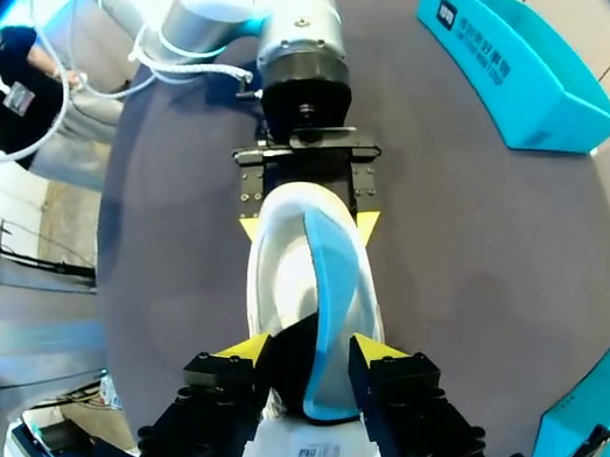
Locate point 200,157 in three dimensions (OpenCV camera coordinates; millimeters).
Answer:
(-139, -95, 297)

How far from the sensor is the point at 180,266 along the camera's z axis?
10.36 inches

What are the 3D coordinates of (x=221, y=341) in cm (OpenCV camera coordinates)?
(-9.2, 12.1, 23.6)

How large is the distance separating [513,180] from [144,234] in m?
0.50

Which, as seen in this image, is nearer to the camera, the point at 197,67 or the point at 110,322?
the point at 197,67

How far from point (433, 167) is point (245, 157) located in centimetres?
20.7

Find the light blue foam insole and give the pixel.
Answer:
(331, 285)

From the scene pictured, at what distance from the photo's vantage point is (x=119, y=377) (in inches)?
9.33

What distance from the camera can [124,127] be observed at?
13.69 inches

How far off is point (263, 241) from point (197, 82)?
360 mm

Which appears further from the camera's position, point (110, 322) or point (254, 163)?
point (110, 322)

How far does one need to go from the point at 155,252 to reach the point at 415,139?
354mm

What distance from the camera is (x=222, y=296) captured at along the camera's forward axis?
24.8 cm

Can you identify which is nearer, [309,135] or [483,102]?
[309,135]

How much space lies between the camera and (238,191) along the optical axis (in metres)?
0.28

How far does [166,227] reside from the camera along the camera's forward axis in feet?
0.91

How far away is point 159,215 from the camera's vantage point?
28.5 centimetres

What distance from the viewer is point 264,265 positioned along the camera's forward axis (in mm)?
166
